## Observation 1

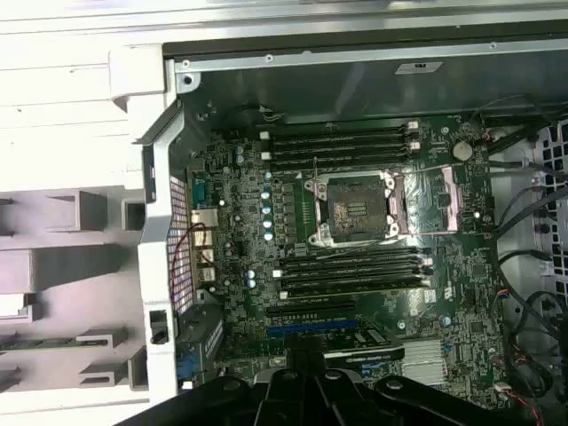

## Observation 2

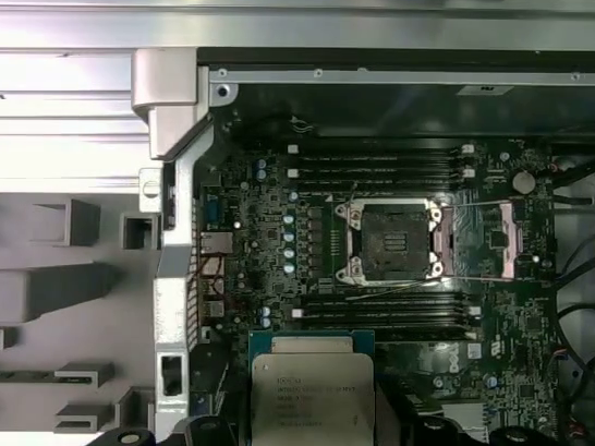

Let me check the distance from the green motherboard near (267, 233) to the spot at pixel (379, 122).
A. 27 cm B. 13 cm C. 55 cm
B

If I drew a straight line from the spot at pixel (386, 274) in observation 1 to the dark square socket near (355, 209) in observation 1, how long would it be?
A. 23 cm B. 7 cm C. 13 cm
B

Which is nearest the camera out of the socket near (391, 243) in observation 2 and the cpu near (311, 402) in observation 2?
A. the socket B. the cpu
B

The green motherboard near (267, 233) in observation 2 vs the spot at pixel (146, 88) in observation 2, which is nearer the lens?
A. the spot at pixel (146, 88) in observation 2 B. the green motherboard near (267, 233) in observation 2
A

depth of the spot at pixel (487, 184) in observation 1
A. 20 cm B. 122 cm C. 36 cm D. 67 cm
C

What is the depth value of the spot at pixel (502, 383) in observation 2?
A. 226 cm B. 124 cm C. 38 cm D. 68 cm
C

